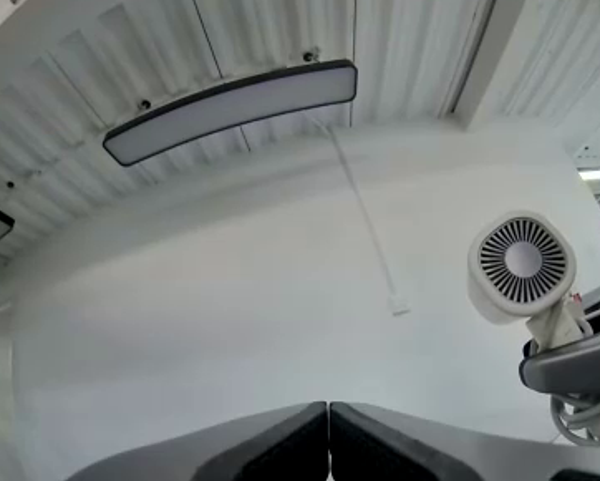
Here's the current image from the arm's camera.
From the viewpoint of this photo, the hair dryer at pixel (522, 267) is 13.0 cm away.
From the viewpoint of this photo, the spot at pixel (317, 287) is 110.3 cm away.
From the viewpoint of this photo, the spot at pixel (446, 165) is 130.4 cm away.
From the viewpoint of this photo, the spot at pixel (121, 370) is 108.6 cm away.
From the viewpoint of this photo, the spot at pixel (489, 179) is 121.7 cm away.
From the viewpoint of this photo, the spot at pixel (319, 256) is 117.3 cm away.
